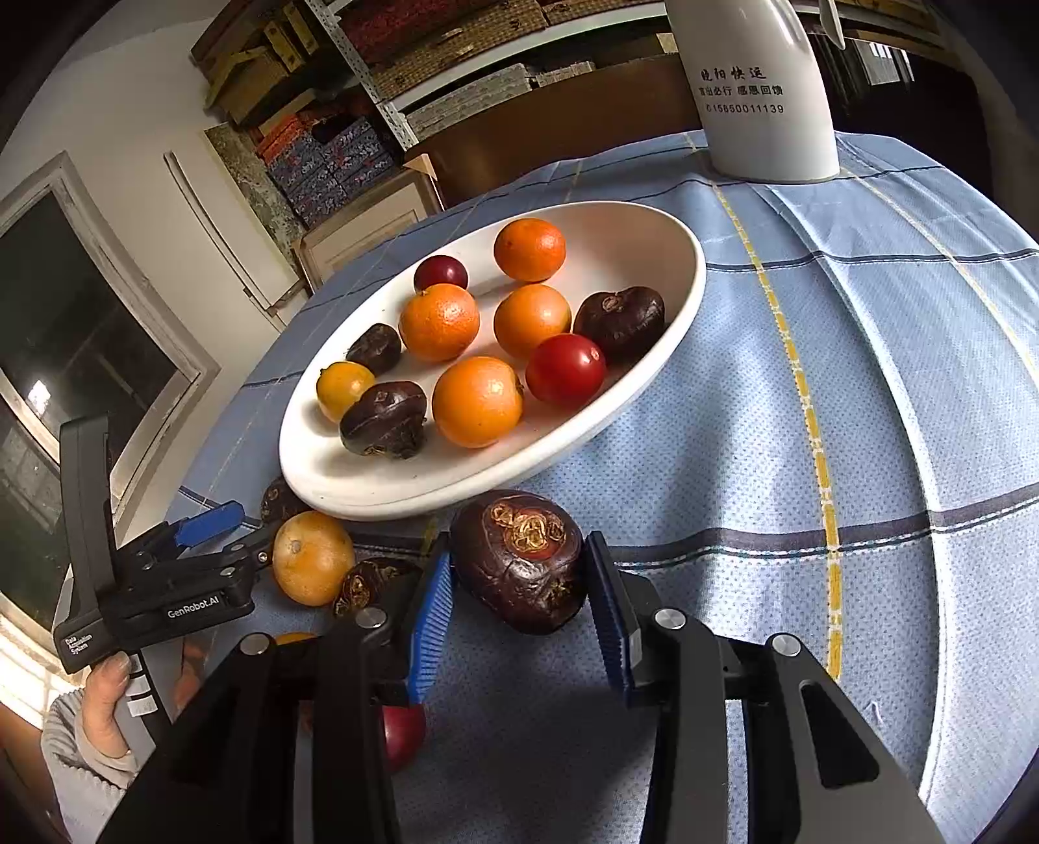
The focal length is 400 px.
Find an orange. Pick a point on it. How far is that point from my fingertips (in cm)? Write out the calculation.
Where the fingertips would meet: pixel (526, 553), depth ≈ 12.9 cm
Orange: pixel (478, 397), depth ≈ 14.8 cm
Ahead = object depth − fingertip depth = 14.8 − 12.9 = 1.9 cm
Right of the fingertips ≈ -1.8 cm
Down from the fingertips ≈ -5.4 cm
Straight-line distance = √(ahead² + right² + down²) = √(1.9² + (-1.8)² + (-5.4)²) = 6.0 cm
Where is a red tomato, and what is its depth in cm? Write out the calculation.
Location: (568, 364)
Edge pixels: (530, 357), (601, 383)
Apparent span = √((601 − 530)² + (383 − 357)²) = 76 px
Physical span ≈ 2.9 cm
Depth = focal length × physical span / apparent span = 400 × 2.9 / 76 = 15.3 cm
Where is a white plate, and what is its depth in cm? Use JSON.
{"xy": [618, 244], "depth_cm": 22.5}
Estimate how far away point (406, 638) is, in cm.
7.2
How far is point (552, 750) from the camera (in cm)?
9.1
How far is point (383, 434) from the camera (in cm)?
16.8
